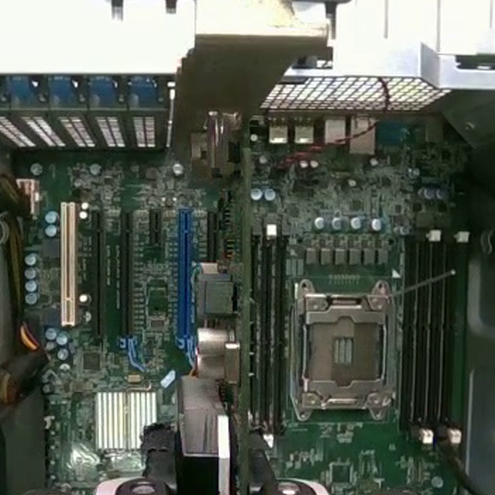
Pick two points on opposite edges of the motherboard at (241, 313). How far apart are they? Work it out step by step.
Physical size ≈ 31.3 cm
Opposite edges: (33, 316), (463, 310)
Apparent size = sqrt((463 - 33)^2 + (316 - 310)^2) = 430 px
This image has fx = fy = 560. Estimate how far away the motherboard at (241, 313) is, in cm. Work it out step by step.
Depth = focal length * physical size / apparent size = 560 * 31.3 / 430 = 40.8 cm
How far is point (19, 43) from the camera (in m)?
0.244
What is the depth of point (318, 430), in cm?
40.7
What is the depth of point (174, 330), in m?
0.400
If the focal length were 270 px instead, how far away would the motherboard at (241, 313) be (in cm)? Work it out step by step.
Depth = focal length * physical size / apparent size = 270 * 31.3 / 430 = 19.7 cm
